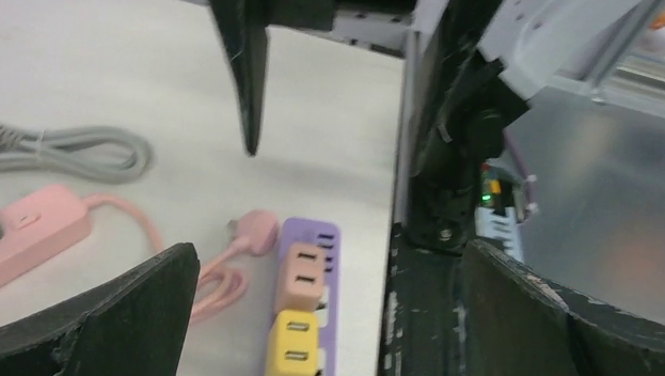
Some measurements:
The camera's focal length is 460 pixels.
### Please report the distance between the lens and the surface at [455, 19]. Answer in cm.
about 20.2cm

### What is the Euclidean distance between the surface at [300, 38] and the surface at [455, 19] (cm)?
about 45.3cm

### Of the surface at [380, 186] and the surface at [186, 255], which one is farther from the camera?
the surface at [380, 186]

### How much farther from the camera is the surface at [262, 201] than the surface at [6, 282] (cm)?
about 9.8cm

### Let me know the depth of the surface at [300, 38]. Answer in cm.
about 62.5cm

